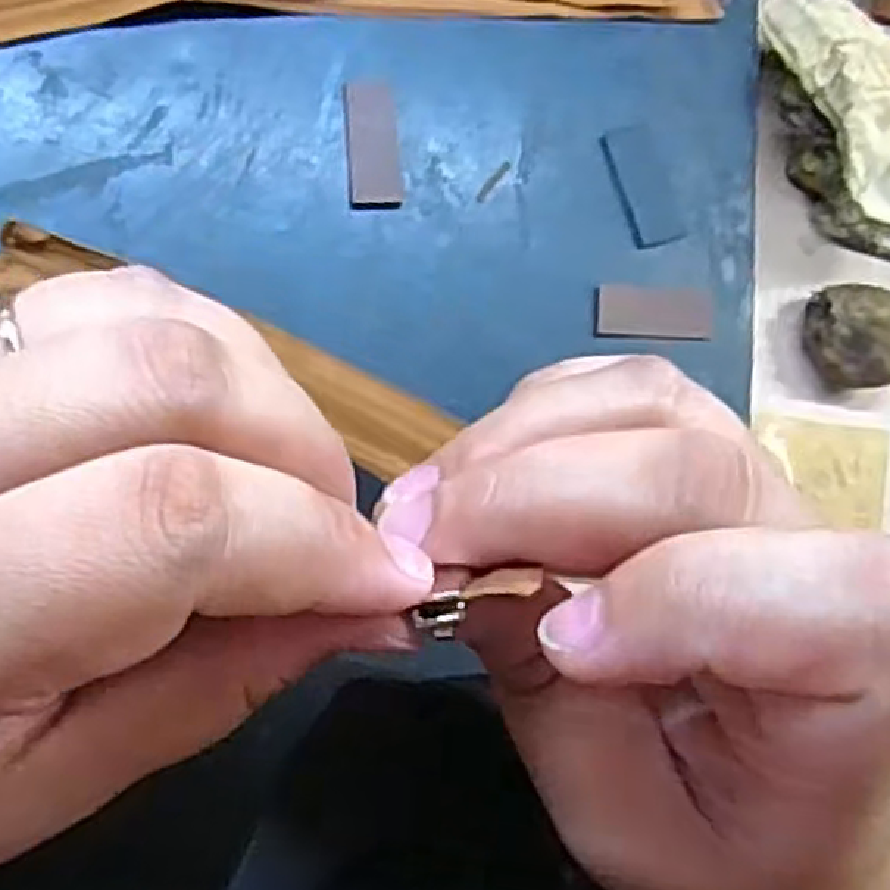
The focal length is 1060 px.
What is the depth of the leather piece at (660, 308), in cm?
42.8
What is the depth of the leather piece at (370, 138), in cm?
41.9
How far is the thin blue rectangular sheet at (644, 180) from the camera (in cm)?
43.4
